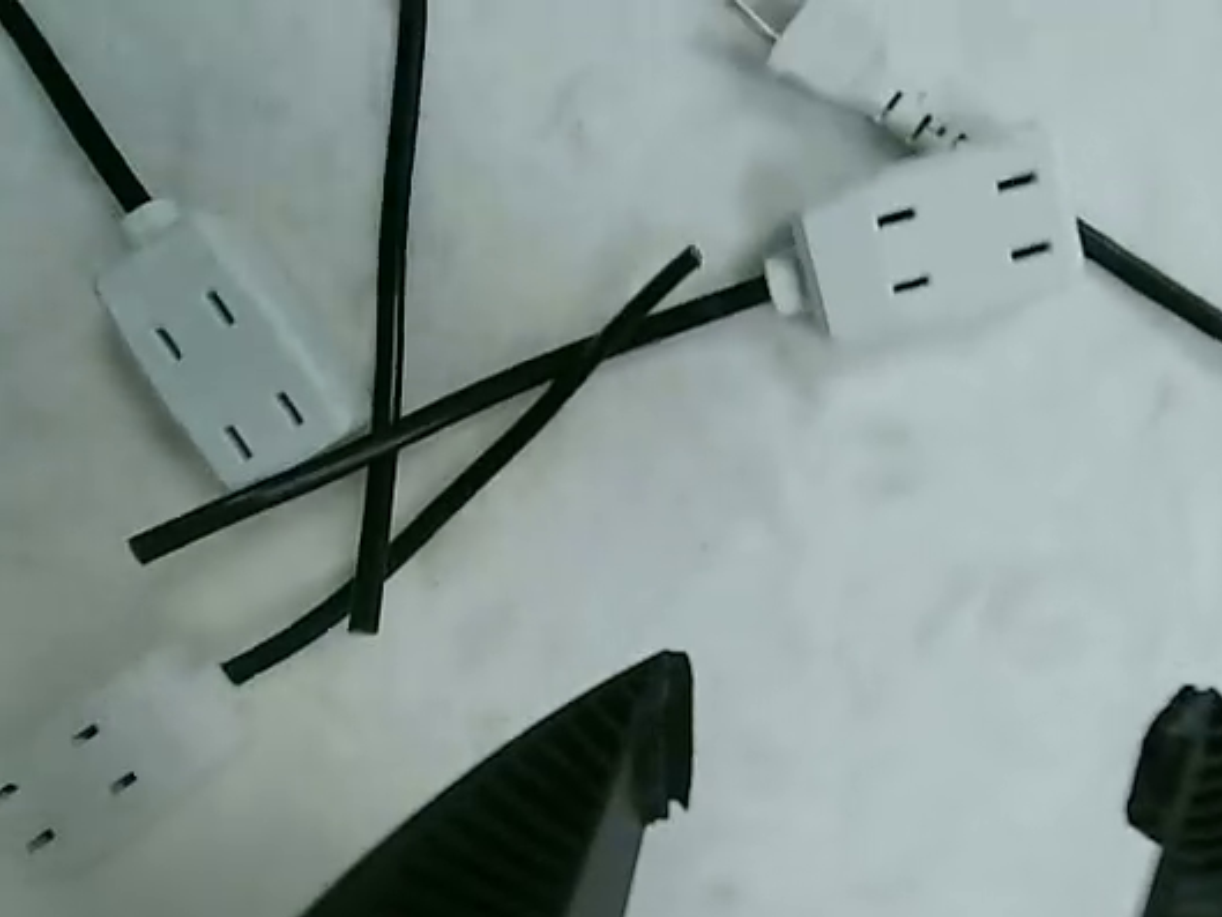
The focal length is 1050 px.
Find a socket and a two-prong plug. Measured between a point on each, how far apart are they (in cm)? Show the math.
Socket: pixel (943, 232), depth ≈ 18.5 cm
Two-prong plug: pixel (855, 56), depth ≈ 19.3 cm
Difference across the image ≈ 3.7 cm
Depth difference = 19.3 − 18.5 = 0.8 cm
Straight-line distance = √(difference across the image² + depth difference²) = √(3.7² + 0.8²) = 3.8 cm
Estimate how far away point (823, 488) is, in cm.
22.0
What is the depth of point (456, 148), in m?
0.209
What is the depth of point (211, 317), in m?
0.200
